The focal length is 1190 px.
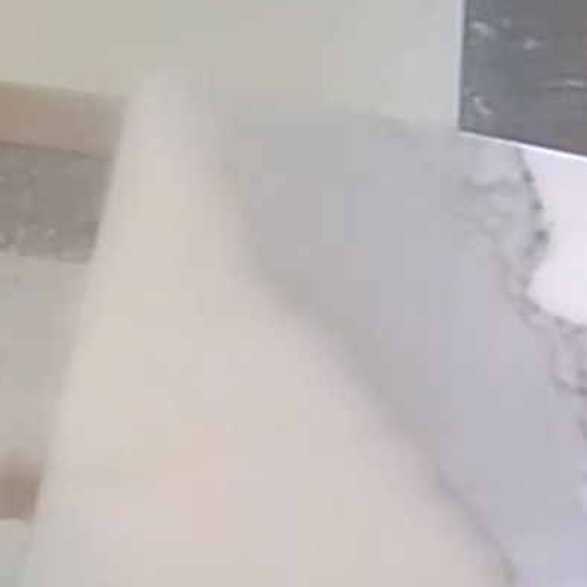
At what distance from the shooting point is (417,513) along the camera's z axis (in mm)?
350

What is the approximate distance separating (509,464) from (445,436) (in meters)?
0.02

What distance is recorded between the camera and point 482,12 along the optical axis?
72.6 cm

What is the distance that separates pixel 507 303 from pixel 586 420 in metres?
0.04

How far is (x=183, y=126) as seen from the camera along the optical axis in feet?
1.17

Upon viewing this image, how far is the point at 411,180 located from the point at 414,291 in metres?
0.03

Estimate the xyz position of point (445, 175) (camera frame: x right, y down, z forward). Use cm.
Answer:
(4.4, -3.4, 35.8)

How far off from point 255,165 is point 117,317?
0.06 m

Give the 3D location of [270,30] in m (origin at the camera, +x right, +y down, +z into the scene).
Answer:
(-0.013, -0.139, 0.643)

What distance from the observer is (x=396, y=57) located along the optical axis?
2.081 ft

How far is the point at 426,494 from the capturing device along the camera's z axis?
35.1 cm

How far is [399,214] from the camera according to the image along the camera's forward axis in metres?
0.36

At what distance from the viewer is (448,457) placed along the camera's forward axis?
352mm

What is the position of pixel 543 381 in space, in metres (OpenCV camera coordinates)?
(0.072, 0.026, 0.352)

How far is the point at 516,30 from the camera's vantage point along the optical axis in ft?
2.36

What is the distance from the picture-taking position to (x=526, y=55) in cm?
71.2
